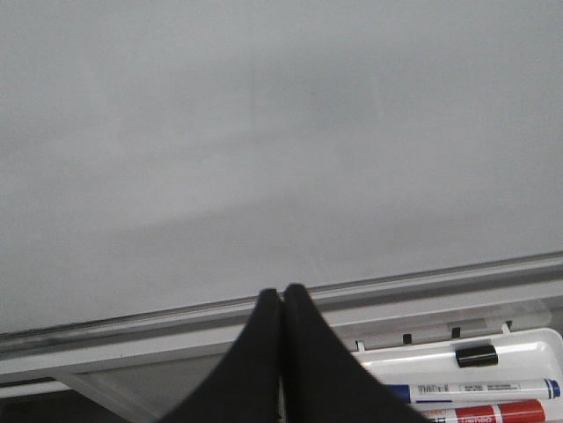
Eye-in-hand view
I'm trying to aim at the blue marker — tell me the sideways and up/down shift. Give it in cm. 15.4 to the right / 19.0 down
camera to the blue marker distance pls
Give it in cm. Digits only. 34.6
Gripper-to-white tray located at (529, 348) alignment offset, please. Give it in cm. 20.1 to the right / 16.5 down
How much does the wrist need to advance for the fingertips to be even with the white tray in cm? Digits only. 18.8
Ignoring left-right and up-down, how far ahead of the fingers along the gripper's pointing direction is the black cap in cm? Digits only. 19.3
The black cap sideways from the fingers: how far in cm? 16.1 to the right
